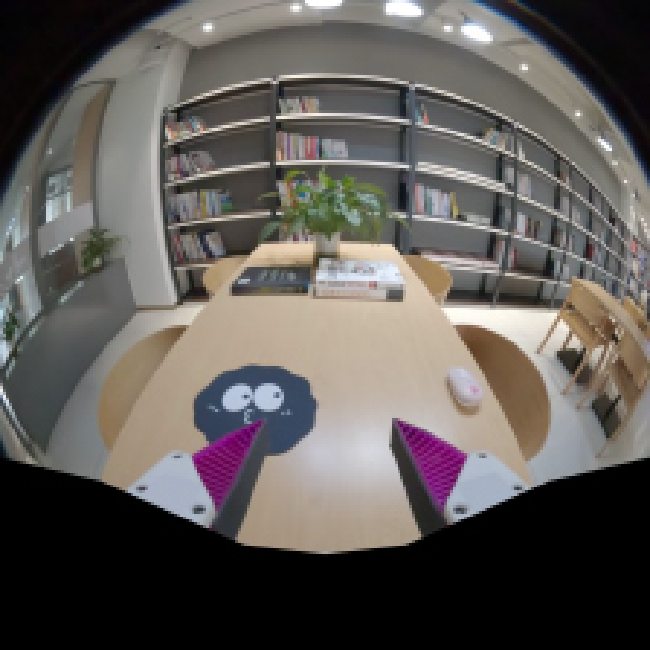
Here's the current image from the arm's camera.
> Measure the straight-line distance from the point @ <349, 349> to the surface at <425, 320>. I need it in centimeters. Number only.
24.6
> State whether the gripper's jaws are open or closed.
Open
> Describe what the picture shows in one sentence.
A gripper with two purple-ridged fingers reaches over a light wooden table holding a dark mat with a cartoon face, a white mouse, some books and a potted plant, with tall bookshelves along the wall behind.
